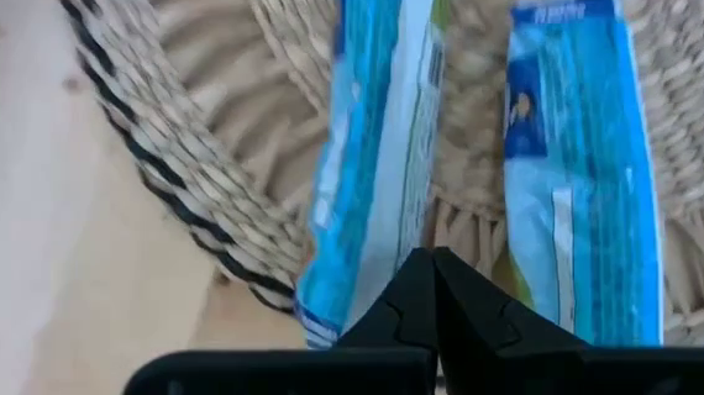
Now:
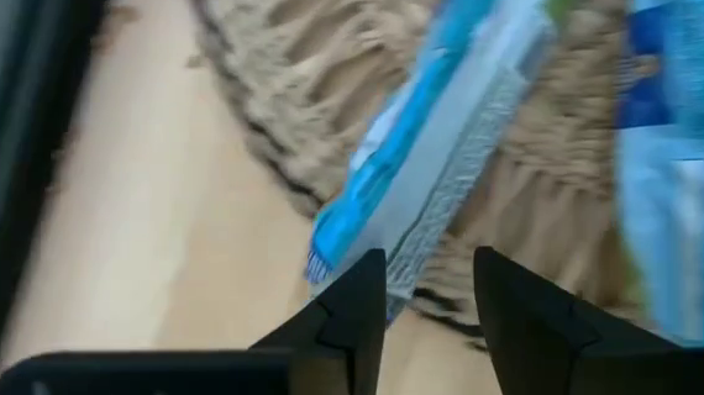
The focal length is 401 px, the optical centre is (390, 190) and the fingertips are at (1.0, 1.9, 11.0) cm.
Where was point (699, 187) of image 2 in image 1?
[568, 212]
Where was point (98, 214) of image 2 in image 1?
out of view
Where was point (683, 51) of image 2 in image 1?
[549, 94]
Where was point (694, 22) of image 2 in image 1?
[557, 71]
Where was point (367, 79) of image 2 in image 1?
[269, 111]
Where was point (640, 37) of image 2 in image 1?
[516, 81]
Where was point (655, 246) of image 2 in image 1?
[538, 264]
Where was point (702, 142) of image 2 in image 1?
[568, 174]
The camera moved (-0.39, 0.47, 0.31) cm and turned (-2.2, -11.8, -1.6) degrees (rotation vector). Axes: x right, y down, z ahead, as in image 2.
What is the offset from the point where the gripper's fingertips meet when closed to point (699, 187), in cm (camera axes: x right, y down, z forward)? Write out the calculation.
In image 1: (568, 212)
Lens distortion: small, but the parallax is too slight for a reliable depth
Depth by eye ≈ 9.6 cm
Right of the camera = (x − centre x) × depth / focal length = (699 − 390) × 9.6 / 401 = 7.4 cm
Down from the camera = (y − centre y) × depth / focal length = (187 − 190) × 9.6 / 401 = -0.1 cm
Offset = (right, down, depth) − fingertips = (7.4, -0.1, 9.6) − (1.0, 1.9, 11.0) = (6.4, -2.0, -1.4) cm
Would closing now pinch that exact spot? no
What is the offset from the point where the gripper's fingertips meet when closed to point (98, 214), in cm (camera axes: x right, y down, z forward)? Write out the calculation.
In image 1: out of view, so can't triangulate
Depth by eye ≈ 16.0 cm
Right of the camera ≈ -11.8 cm
Down from the camera ≈ 0.9 cm
Offset = (right, down, depth) − fingertips = (-11.8, 0.9, 16.0) − (1.0, 1.9, 11.0) = (-12.8, -1.0, 5.0) cm
Would closing now pinch that exact spot? no
